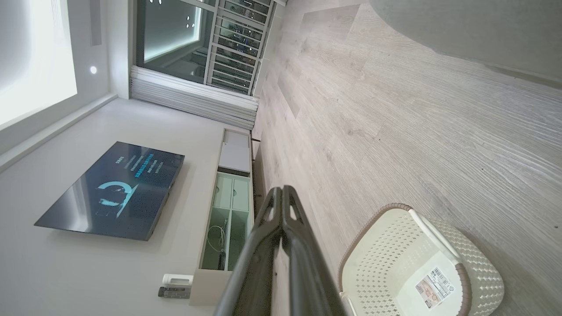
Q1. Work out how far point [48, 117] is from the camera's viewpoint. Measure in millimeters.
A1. 2468 mm

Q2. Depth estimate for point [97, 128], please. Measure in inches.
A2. 108.0 in

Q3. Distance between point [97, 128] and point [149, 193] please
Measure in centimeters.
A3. 152.8 cm

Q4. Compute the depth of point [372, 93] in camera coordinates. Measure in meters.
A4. 0.850 m

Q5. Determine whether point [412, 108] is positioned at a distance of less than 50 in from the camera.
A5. yes

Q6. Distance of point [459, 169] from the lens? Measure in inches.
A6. 19.0 in

